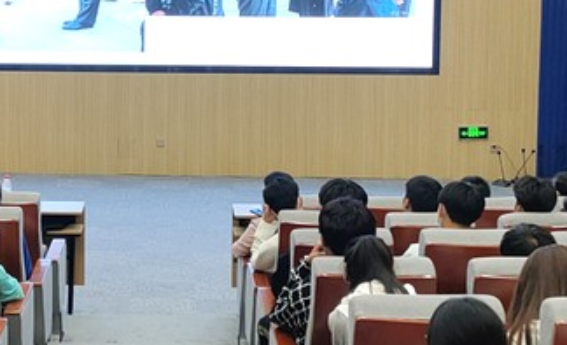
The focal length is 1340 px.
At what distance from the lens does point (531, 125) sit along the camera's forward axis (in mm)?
12284

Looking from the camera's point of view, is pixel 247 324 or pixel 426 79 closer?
pixel 247 324

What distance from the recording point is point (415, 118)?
12.1 meters

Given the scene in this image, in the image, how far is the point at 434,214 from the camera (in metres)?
6.44

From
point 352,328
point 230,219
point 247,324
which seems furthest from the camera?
point 230,219

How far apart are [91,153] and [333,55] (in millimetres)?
2344

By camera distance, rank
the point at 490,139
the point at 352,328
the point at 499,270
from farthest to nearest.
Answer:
the point at 490,139, the point at 499,270, the point at 352,328

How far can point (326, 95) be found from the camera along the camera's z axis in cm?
1203

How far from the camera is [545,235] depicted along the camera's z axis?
498 cm

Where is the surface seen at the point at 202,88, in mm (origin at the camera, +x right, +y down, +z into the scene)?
(-727, -752, 11982)

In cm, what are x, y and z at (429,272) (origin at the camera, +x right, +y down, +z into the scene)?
(49, 34, 464)

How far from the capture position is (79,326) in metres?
7.24

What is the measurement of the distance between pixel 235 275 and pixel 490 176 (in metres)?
4.84

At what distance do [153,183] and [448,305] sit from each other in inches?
336

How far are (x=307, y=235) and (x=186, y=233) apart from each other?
14.6 ft

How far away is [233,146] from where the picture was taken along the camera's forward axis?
39.7 feet

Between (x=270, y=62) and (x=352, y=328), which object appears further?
(x=270, y=62)

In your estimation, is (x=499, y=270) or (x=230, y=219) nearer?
(x=499, y=270)

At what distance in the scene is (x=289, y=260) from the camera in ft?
18.7

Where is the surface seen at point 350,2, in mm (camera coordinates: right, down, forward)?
(592, -1493, 11814)

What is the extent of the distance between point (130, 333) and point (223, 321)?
61cm

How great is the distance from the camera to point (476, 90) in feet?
39.9

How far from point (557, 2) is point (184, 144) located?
354 cm
